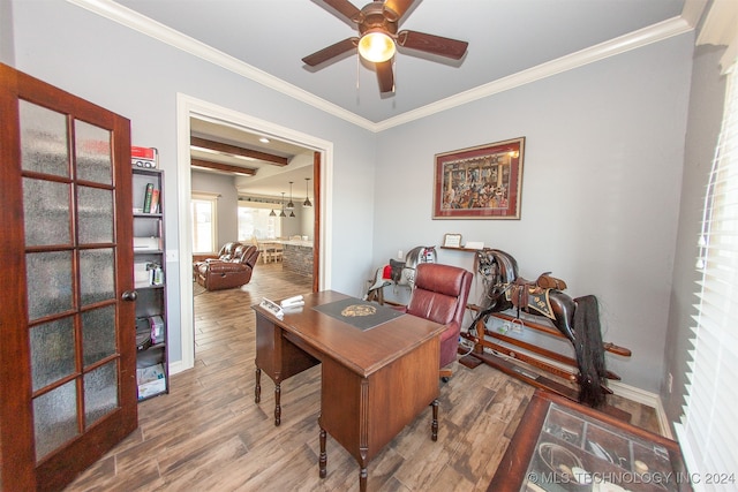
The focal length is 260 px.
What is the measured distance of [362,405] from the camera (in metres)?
1.17

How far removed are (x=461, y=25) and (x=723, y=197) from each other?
188 centimetres

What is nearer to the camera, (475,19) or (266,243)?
(475,19)

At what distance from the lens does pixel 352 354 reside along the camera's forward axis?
125cm

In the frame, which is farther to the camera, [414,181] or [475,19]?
[414,181]

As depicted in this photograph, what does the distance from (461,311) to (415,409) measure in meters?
0.90

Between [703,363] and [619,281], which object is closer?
[703,363]

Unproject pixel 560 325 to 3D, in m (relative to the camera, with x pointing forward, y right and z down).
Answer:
(1.98, 1.47, 0.61)

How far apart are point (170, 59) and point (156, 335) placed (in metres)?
2.28

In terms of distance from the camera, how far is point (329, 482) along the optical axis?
4.54ft

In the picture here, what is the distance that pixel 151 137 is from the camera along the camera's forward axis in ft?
6.89

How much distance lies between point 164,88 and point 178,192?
2.82 ft

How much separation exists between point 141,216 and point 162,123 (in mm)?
816

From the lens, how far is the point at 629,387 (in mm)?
2104

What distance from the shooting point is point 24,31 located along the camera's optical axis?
1.61 metres

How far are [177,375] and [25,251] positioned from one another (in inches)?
63.0

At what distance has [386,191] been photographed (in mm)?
3850

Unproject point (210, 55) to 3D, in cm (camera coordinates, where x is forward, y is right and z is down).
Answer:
(233, -143, -172)

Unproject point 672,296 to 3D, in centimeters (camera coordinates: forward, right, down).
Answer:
(184, 216, 36)

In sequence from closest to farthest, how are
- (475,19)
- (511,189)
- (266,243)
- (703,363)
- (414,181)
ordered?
(703,363), (475,19), (511,189), (414,181), (266,243)

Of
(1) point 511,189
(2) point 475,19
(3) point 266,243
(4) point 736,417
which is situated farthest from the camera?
(3) point 266,243

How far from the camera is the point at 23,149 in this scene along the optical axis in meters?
1.17

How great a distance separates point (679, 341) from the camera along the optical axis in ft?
5.22
